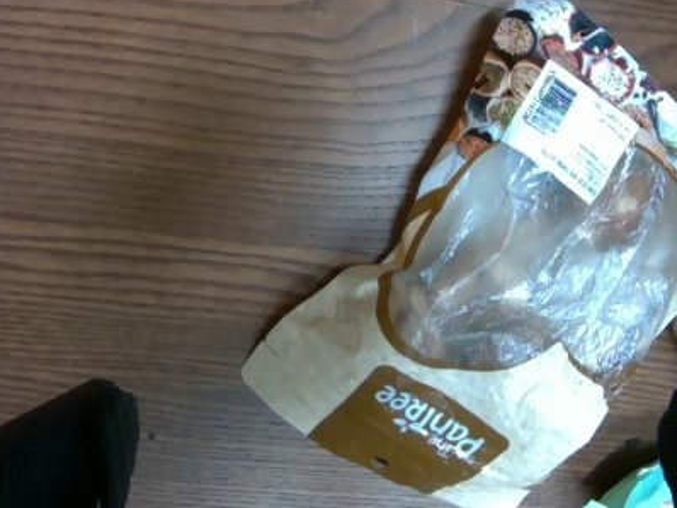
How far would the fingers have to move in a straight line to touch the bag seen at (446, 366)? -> About 13.1 centimeters
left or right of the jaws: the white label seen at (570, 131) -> Right
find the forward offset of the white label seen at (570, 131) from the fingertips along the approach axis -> About 13.8 centimeters
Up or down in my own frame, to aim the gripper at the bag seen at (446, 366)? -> Down
